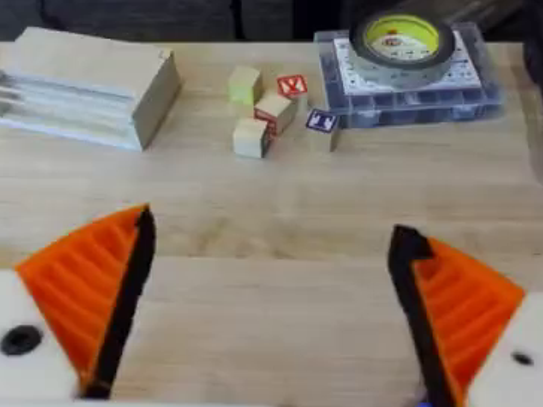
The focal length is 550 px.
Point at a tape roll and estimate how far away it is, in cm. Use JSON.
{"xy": [400, 40], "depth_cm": 62.6}
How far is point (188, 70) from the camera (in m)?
0.665
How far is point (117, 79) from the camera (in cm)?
58.2
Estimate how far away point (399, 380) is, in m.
0.435
